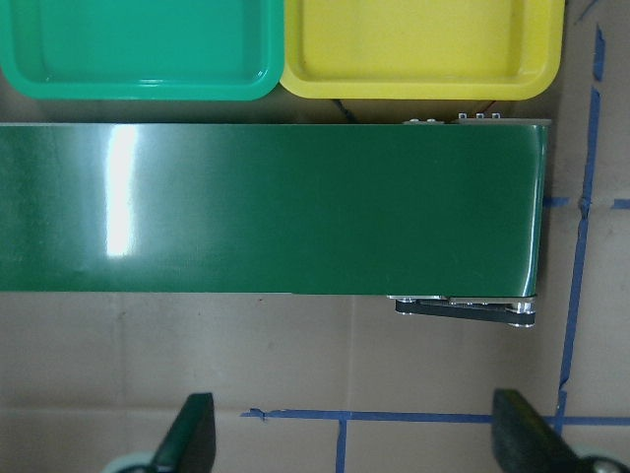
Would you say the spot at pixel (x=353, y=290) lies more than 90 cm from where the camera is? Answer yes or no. no
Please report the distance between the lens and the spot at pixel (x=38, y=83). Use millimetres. approx. 423 mm
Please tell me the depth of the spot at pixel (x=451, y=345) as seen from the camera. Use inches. approx. 19.4 in
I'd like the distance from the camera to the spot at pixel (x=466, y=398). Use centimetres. approx. 50.3 cm
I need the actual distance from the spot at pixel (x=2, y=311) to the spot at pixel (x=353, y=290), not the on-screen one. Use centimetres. approx. 38.2 cm
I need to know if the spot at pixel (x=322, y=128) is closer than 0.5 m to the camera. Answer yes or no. yes
